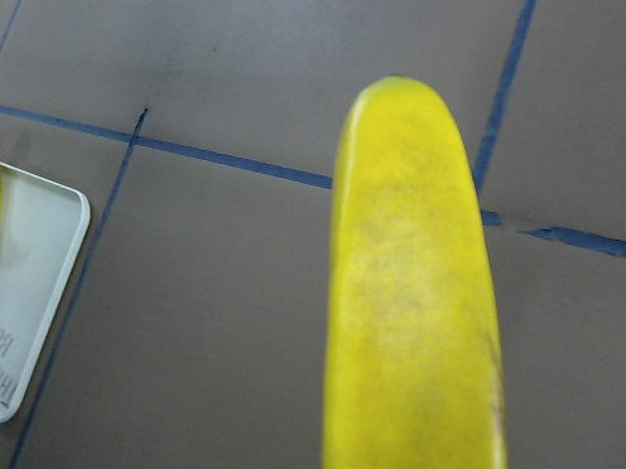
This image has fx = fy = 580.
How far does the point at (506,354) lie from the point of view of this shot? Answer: roughly 0.362 metres
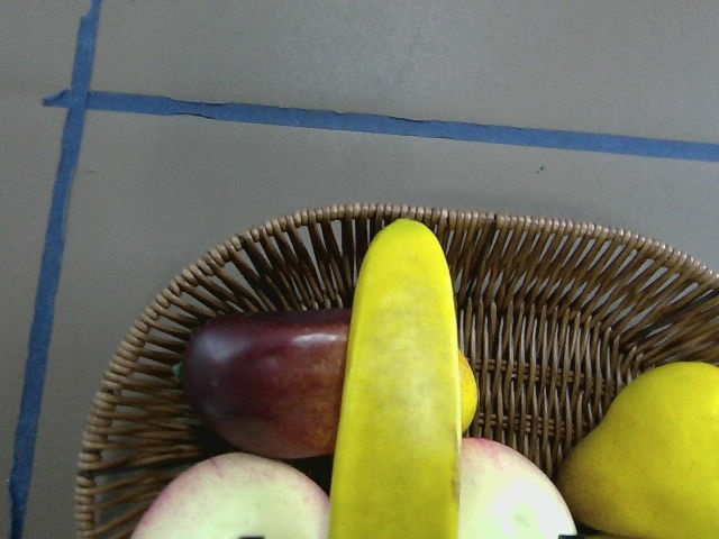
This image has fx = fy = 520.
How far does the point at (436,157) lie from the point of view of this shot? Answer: roughly 0.271 metres
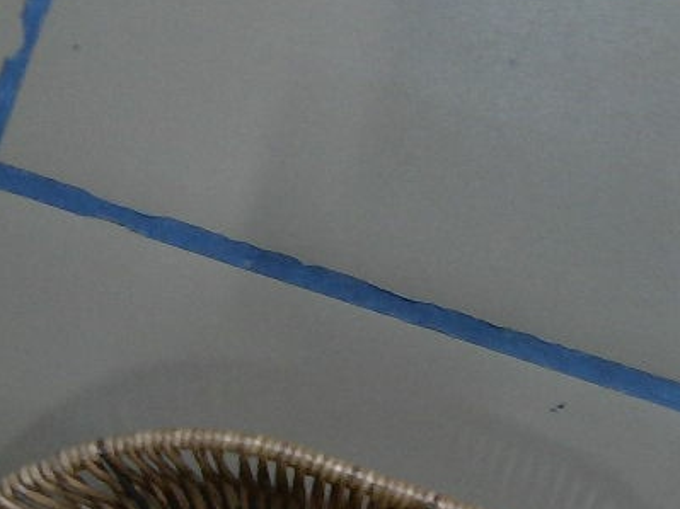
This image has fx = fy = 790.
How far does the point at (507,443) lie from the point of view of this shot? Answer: roughly 0.289 metres
